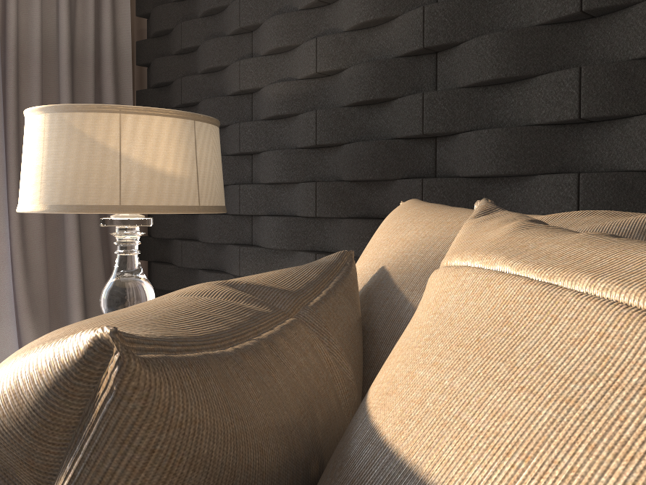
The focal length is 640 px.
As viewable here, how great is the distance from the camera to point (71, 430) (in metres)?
0.25

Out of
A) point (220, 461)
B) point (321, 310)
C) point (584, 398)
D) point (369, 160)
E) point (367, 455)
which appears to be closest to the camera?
point (584, 398)

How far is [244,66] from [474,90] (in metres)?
0.92

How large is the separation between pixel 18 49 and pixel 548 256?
2574 millimetres

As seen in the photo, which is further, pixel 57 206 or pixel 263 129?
pixel 263 129

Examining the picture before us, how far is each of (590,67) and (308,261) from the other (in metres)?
0.96

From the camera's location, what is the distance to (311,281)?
0.62 m

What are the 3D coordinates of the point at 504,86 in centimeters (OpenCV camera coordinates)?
(39, -33, 132)

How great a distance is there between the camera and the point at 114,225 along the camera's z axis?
1.54m

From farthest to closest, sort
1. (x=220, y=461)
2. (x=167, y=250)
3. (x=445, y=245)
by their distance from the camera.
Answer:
(x=167, y=250), (x=445, y=245), (x=220, y=461)

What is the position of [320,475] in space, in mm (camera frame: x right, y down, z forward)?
(-1, 141, 393)

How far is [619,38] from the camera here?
1.11 metres

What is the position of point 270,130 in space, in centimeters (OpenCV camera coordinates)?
(-16, -35, 199)

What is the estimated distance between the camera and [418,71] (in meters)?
1.51

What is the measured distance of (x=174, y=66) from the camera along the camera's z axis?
2.46 m

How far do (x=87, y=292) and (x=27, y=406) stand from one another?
250 centimetres

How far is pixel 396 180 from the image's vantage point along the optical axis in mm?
1559

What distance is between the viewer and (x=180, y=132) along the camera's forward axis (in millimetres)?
1437

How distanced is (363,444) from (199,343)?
92 mm

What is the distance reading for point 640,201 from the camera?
1.08 metres

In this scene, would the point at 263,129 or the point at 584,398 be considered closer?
the point at 584,398

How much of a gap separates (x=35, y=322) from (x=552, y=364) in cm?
248

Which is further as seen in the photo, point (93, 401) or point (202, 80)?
point (202, 80)
